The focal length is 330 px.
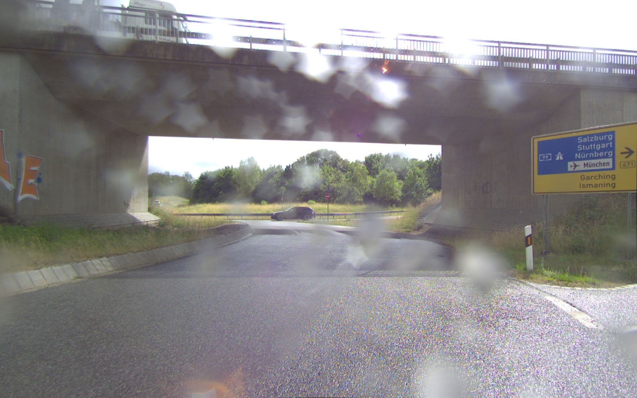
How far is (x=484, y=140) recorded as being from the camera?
19774 mm

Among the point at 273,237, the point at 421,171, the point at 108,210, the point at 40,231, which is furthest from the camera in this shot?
the point at 421,171

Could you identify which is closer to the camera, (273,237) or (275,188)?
(273,237)

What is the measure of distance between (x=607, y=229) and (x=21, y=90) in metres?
19.3

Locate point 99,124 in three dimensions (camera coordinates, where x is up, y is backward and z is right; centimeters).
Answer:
(356, -1566, -1060)

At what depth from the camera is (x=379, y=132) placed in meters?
19.6

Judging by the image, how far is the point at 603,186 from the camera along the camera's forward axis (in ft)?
29.8

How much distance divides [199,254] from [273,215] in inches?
1259

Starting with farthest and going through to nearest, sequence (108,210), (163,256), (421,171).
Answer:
(421,171) > (108,210) > (163,256)

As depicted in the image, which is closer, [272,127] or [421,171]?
[272,127]

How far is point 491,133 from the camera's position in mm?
19158

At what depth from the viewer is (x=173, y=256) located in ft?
26.5

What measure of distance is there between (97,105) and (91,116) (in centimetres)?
150

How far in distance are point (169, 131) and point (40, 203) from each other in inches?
351

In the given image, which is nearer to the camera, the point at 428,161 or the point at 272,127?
the point at 272,127

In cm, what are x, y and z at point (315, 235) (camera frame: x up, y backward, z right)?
(-143, -1420, -23)

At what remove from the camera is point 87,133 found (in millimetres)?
14603

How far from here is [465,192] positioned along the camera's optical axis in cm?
2163

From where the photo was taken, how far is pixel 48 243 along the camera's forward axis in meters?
7.78

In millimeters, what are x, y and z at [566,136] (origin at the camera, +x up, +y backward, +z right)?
(1854, -9736, 7308)

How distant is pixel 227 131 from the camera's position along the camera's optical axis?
63.6 ft

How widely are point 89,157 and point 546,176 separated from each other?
59.5ft

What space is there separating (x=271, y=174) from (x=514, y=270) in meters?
71.7
